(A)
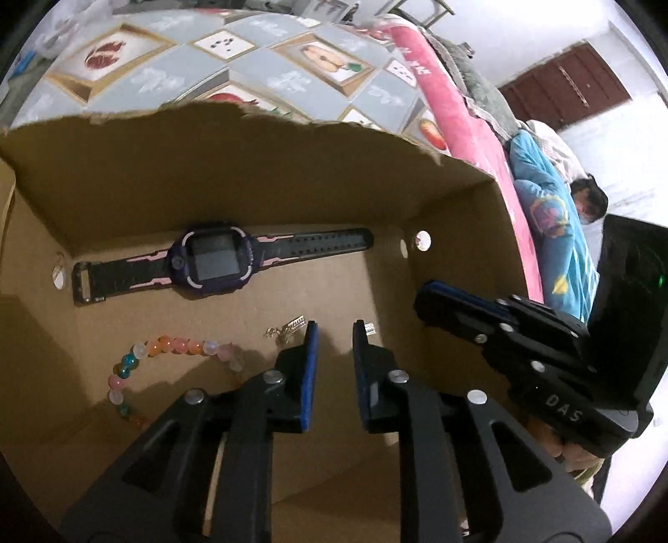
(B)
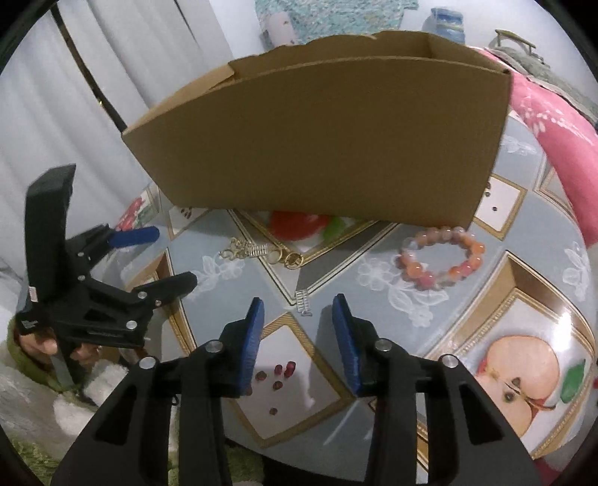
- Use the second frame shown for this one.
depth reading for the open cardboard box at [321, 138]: 11 cm
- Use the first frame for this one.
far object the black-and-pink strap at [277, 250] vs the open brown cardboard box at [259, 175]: The black-and-pink strap
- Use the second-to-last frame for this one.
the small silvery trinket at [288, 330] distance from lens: 17 cm
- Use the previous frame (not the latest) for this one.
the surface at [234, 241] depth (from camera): 15 cm
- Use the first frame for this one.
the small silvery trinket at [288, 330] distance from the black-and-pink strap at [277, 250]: 6 cm
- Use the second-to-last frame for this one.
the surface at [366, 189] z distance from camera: 15 cm
